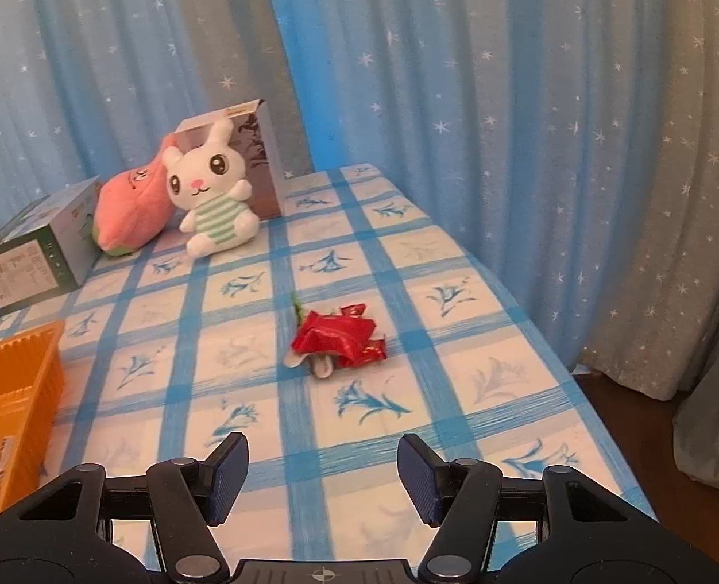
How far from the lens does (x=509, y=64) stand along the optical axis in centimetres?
68.3

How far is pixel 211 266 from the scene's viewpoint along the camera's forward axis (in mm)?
586

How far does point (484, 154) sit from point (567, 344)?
656mm

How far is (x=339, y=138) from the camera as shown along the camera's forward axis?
858 mm

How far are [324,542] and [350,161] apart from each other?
0.765 metres

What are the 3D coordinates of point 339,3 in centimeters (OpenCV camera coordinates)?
(-2.4, -55.8, 69.3)

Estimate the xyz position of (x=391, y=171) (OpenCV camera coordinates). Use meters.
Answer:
(0.068, -0.251, 0.871)

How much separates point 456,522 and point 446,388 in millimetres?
302

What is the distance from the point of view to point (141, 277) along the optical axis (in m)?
0.598

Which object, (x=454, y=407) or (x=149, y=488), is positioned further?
(x=454, y=407)

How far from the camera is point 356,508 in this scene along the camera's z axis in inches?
10.91

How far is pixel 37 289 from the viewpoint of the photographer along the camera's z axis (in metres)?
0.585

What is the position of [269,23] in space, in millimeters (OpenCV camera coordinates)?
(-156, -513, 688)

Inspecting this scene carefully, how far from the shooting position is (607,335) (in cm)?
114.7

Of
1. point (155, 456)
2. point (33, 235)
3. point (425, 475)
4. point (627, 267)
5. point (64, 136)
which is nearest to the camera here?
point (425, 475)

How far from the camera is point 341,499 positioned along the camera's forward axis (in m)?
0.284

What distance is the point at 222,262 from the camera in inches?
23.34

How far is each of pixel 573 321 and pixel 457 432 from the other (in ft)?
3.086

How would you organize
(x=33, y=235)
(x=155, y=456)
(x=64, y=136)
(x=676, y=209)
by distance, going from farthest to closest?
(x=676, y=209) → (x=64, y=136) → (x=33, y=235) → (x=155, y=456)

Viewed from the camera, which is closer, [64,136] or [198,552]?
[198,552]

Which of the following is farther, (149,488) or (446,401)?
(446,401)

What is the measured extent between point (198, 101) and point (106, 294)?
47.5 cm

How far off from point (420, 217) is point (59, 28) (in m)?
0.922
